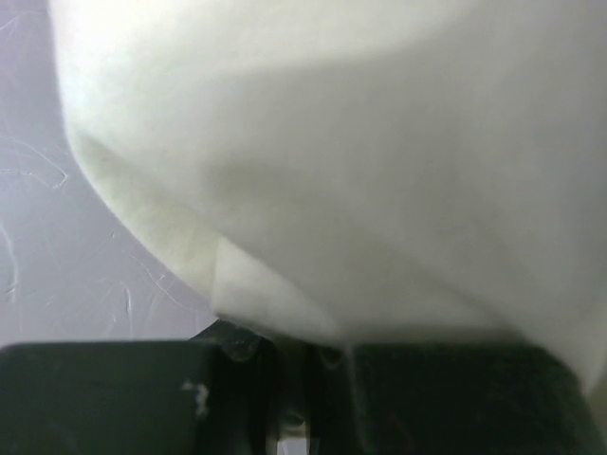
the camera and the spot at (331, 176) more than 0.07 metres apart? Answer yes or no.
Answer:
Yes
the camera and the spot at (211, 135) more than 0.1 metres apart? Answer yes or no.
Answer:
Yes
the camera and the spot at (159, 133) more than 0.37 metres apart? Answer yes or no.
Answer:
No
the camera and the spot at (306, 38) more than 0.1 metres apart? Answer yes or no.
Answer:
Yes
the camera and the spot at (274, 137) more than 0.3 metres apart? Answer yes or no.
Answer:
No
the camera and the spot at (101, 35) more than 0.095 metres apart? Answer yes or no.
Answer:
Yes
